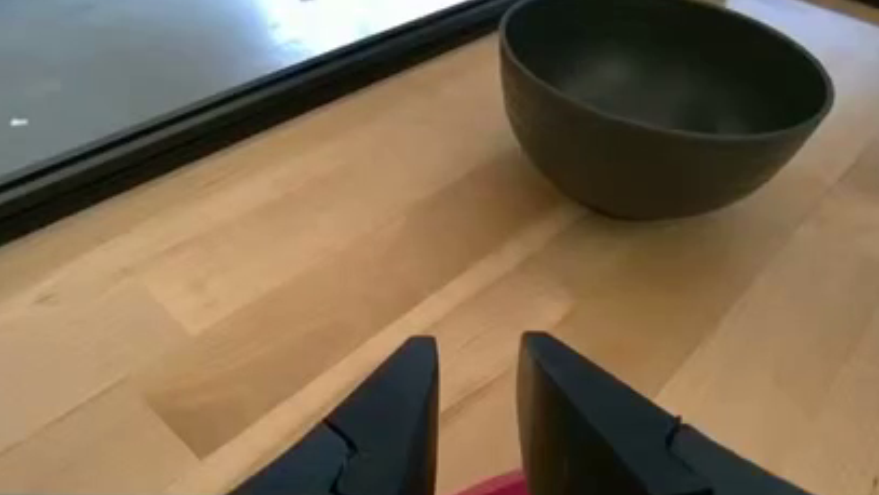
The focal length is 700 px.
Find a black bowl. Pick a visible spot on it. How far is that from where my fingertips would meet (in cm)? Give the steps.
Where the fingertips would meet: pixel (477, 372), depth ~ 11.0 cm
Black bowl: pixel (668, 98), depth ~ 38.8 cm
Forward = object depth - fingertip depth = 38.8 - 11.0 = 27.8 cm
Right of the fingertips ~ 13.3 cm
Down from the fingertips ~ -10.3 cm
Straight-line distance = sqrt(forward**2 + right**2 + down**2) = sqrt(27.8**2 + 13.3**2 + (-10.3)**2) = 32.5 cm
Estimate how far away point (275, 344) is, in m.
0.272
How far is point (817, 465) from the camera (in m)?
0.252
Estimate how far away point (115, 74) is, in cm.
202.6
